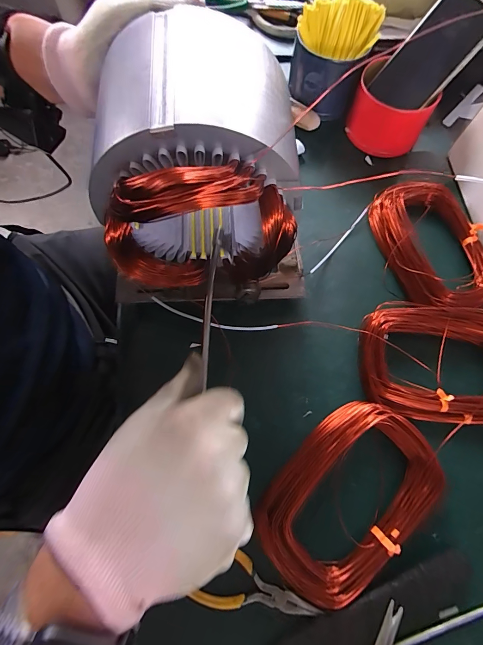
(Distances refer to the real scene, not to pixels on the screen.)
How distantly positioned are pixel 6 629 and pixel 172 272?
9.69 inches

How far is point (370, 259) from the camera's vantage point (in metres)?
0.40

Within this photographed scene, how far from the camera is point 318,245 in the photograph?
399 mm

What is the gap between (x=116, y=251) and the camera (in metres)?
0.26

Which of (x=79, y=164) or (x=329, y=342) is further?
(x=79, y=164)

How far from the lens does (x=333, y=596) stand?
0.26 m

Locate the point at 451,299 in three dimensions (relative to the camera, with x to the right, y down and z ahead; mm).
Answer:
(236, -25, 353)

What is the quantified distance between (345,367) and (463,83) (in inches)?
20.31

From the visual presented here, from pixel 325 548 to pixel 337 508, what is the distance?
0.03 m

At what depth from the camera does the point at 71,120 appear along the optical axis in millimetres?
1451

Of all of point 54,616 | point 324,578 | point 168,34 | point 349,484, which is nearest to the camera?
point 54,616

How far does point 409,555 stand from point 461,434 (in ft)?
0.42

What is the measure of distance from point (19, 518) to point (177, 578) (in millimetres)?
363

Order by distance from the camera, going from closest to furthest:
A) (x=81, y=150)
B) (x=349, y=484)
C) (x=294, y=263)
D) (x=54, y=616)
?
(x=54, y=616)
(x=349, y=484)
(x=294, y=263)
(x=81, y=150)

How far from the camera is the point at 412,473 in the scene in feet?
0.97

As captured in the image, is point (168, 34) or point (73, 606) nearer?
point (73, 606)

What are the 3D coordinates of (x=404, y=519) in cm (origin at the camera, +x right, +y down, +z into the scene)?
(15.0, 18.1, 28.2)

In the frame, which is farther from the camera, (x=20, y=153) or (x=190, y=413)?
(x=20, y=153)

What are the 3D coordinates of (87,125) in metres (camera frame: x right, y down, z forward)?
(-0.666, -0.854, 1.487)

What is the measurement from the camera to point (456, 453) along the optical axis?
31.5cm

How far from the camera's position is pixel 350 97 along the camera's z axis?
0.46m

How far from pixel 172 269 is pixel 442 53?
42.0cm

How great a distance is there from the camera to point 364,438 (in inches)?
12.37
